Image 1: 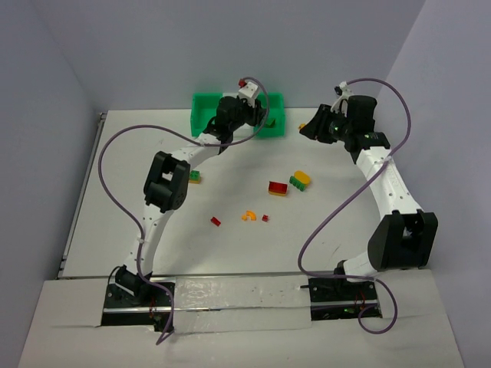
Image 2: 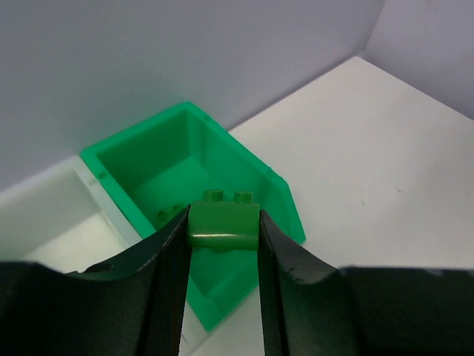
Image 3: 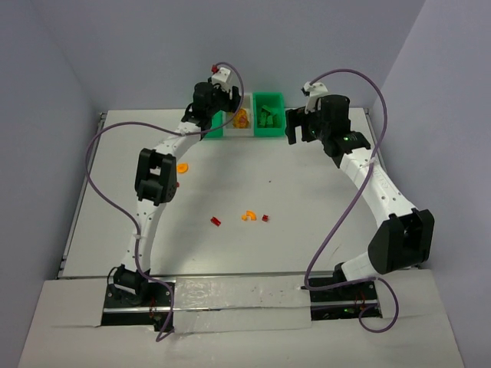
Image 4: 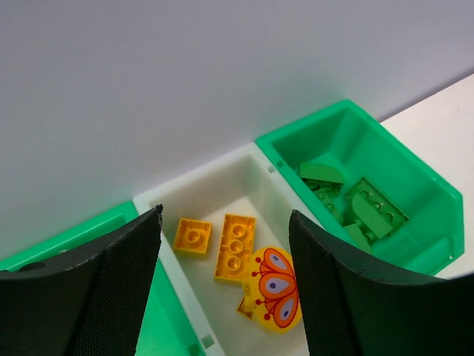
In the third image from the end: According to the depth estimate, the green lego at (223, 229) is 12.7 cm from the camera.
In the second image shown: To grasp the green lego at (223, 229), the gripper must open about 3.1 cm.
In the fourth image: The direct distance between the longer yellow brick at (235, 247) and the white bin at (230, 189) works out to 5.9 cm.
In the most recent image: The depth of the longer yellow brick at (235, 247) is 27.7 cm.
